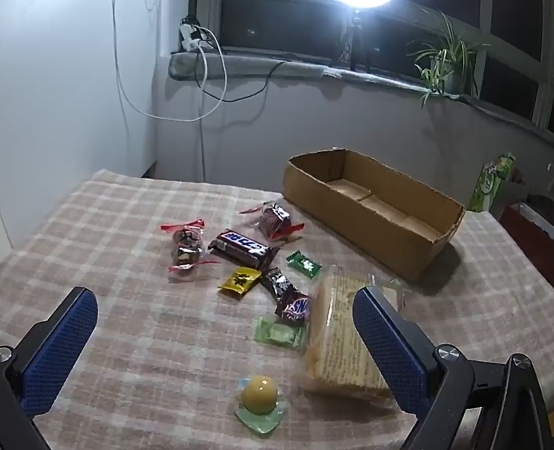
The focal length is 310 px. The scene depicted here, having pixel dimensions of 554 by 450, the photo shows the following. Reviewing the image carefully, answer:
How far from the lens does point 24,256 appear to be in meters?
0.266

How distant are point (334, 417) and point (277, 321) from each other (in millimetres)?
105

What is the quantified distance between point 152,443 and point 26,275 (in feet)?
0.757

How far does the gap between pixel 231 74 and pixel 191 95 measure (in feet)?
0.412

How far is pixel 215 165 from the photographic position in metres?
0.869

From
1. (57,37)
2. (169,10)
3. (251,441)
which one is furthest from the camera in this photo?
(169,10)

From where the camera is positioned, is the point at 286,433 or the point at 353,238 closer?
the point at 286,433

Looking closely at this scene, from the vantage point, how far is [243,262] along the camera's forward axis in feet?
1.101

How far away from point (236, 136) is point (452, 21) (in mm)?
1486

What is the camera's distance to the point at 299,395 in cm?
21.2

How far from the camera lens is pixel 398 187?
48.9 centimetres

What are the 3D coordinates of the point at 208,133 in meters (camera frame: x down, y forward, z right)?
(-0.257, 0.818, -0.191)

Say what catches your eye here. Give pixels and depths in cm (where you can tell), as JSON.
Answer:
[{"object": "yellow ball-shaped sweet", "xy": [259, 394], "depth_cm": 19.3}, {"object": "green packet", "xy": [279, 332], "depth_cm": 26.0}, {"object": "open cardboard box", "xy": [425, 237]}, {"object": "long cracker pack", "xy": [335, 336], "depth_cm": 21.0}, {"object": "small yellow packet", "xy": [238, 281], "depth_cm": 30.3}, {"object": "dark chocolate bar", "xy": [244, 247], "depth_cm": 33.4}]

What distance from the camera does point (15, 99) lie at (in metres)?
0.242

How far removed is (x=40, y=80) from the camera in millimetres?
280

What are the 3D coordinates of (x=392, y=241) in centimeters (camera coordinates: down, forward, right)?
(2.1, 34.5, 13.8)

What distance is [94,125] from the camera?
45.7 centimetres

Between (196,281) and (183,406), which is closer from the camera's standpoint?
(183,406)
